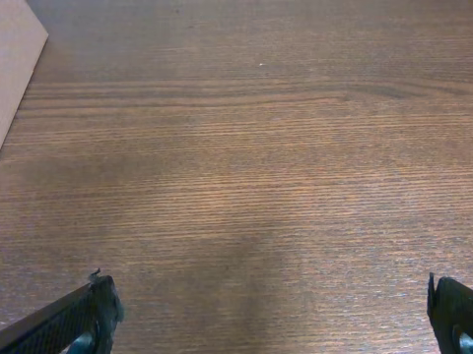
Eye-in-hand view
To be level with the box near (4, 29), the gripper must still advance 7.1 in.
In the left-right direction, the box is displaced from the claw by 7.8 in left.
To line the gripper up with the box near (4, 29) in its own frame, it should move 7.8 in left and 2.8 in up.
